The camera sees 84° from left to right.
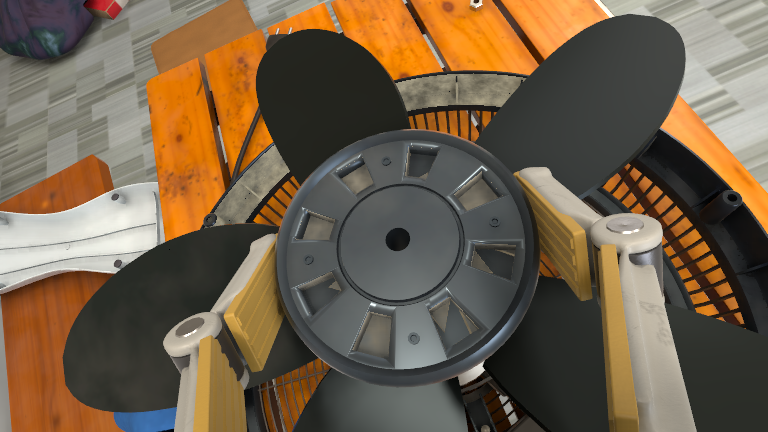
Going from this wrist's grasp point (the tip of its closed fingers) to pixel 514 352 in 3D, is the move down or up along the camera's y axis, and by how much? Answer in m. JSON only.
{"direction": "down", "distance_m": 0.044}

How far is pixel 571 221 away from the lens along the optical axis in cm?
12.6

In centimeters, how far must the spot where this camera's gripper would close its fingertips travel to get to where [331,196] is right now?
3.4

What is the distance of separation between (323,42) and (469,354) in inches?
8.31

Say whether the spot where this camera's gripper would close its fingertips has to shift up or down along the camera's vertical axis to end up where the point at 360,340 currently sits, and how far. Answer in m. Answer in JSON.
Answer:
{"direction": "down", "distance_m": 0.035}

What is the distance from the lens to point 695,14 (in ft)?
4.252

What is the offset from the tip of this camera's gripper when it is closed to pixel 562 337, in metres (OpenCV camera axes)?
(0.067, 0.040, 0.005)

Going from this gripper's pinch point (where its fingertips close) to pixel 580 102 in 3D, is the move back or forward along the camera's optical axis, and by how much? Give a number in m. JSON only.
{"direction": "forward", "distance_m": 0.048}

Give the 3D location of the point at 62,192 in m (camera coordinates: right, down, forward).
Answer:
(-0.703, -0.051, 0.937)

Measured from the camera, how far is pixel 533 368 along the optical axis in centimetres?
16.5

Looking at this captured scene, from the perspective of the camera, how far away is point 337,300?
0.517 feet

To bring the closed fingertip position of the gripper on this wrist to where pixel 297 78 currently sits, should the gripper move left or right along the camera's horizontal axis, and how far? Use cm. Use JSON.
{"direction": "left", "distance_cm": 6.2}

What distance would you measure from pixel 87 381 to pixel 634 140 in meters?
0.292

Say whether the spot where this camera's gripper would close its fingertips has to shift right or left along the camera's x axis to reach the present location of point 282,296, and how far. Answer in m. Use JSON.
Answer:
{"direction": "left", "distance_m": 0.045}

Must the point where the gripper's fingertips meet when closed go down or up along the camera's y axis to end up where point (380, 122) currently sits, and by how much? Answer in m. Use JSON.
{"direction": "up", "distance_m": 0.060}

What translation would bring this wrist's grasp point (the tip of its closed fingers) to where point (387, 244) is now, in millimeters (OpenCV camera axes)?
(-6, 0, -8)

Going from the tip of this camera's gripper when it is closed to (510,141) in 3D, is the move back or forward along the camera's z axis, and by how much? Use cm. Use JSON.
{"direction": "forward", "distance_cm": 5.5}

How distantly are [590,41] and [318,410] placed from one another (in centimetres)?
24.0

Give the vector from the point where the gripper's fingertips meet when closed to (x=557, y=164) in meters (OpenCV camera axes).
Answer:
(0.074, -0.034, 0.027)

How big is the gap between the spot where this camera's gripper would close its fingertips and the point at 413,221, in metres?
0.014
